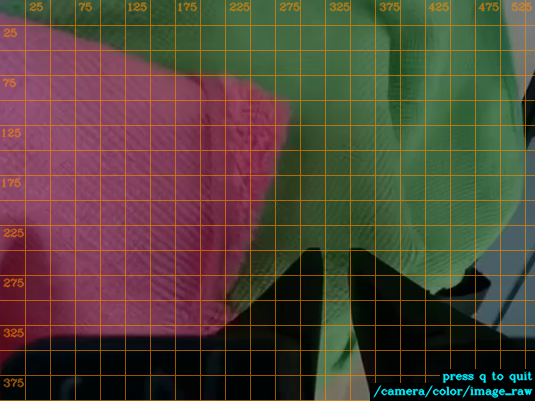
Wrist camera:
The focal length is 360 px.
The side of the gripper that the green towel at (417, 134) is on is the right.
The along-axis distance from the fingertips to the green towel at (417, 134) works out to 5.3 cm.
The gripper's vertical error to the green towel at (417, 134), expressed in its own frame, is 3.2 cm up.
